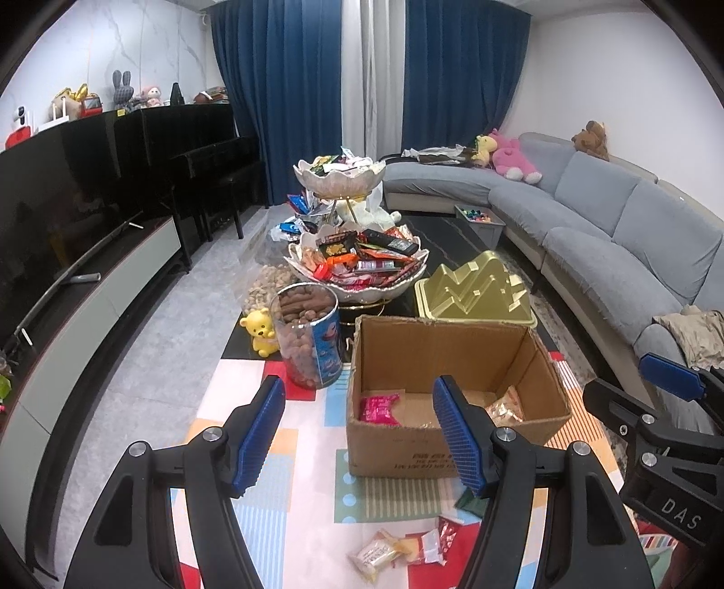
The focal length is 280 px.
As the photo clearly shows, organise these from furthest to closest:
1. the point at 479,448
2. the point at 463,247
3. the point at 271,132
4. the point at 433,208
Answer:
the point at 271,132
the point at 433,208
the point at 463,247
the point at 479,448

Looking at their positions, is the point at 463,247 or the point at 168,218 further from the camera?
the point at 168,218

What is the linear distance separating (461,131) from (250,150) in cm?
194.5

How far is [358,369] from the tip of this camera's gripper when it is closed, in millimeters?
188

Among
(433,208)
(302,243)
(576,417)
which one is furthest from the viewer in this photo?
(433,208)

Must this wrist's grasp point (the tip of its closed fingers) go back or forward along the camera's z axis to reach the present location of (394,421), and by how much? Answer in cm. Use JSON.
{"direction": "forward", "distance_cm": 21.1}

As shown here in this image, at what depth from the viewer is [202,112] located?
1515 millimetres

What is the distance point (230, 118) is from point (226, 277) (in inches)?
68.86

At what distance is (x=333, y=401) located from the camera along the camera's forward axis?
1.354ft

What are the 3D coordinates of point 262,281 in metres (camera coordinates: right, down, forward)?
(-0.180, -0.050, 0.500)

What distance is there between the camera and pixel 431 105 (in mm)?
2001

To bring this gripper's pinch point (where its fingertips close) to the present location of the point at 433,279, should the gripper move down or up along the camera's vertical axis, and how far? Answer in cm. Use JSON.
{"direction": "up", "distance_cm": 8.0}

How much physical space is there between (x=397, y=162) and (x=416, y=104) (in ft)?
2.584

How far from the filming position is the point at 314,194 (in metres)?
0.539

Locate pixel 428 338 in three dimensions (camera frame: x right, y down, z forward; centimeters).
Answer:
(8.8, 3.9, 34.4)

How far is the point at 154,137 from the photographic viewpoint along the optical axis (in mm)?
1085

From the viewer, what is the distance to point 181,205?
1.388 m

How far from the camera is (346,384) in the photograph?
0.436 meters

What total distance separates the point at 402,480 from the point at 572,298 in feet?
3.700

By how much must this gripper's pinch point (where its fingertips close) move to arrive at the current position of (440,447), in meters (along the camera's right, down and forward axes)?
(0.079, 0.100, 0.106)

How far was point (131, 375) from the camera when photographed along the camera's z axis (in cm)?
88.8

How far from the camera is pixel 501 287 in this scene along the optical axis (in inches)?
15.24

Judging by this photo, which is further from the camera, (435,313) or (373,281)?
(373,281)

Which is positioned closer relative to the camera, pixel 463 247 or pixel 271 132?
pixel 463 247

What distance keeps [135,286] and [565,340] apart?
6.749ft

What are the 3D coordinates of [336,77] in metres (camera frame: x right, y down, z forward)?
(-0.193, -1.983, 1.788)

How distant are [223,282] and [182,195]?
0.647m
